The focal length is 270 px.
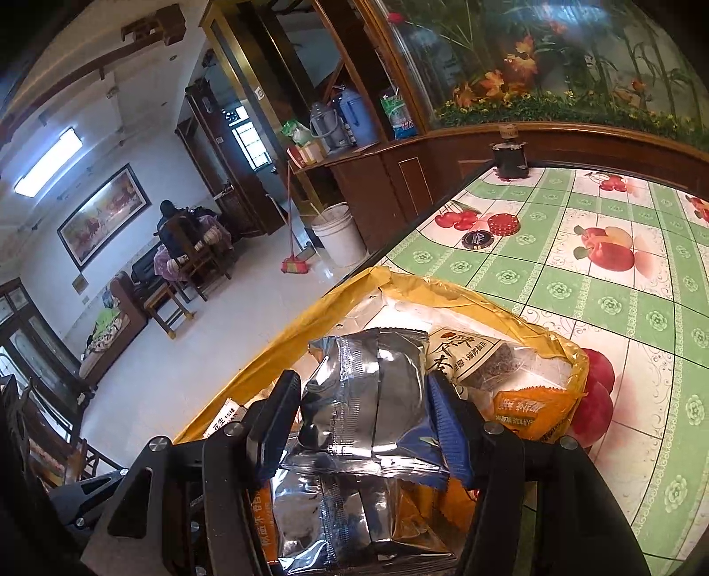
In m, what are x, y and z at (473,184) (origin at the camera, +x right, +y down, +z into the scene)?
(0.183, -0.197, 0.388)

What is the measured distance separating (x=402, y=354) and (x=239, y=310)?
7.540 feet

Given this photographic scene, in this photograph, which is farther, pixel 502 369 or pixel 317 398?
pixel 502 369

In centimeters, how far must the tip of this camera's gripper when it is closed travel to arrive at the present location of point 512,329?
9.5

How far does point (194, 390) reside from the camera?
5.181ft

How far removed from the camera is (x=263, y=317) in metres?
1.899

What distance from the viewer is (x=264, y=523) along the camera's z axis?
8.7cm

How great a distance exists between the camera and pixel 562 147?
2.249 ft

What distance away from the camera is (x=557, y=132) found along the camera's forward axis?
0.658 metres

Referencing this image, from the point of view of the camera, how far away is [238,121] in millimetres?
3948

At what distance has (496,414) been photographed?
107 millimetres

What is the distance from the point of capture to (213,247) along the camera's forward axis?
2.819 m

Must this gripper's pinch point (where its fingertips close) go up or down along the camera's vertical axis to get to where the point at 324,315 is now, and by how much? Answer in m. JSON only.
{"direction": "up", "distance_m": 0.028}

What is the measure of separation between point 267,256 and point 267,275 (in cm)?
49.3

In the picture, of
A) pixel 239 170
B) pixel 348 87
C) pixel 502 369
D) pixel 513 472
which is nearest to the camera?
pixel 513 472

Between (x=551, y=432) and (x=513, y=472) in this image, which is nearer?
(x=513, y=472)

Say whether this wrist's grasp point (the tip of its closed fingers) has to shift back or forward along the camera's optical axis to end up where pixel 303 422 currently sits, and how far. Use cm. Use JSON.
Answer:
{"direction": "back", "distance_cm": 2.4}

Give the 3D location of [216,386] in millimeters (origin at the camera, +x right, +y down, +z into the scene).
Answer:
(-928, 523, 1519)

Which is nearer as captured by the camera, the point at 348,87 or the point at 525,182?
the point at 525,182

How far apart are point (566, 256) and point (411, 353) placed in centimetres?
20.9

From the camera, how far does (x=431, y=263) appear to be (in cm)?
27.7

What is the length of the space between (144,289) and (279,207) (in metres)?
2.428

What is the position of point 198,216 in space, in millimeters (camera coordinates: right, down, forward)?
(-1993, -1079, 2783)

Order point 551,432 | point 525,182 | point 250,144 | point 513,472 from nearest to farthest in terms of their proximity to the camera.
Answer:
point 513,472 < point 551,432 < point 525,182 < point 250,144

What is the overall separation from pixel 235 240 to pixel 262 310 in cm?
260.1

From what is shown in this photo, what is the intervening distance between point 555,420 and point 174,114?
16.981ft

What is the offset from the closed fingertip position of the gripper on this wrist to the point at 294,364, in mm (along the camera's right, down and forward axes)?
(-55, 12, 82)
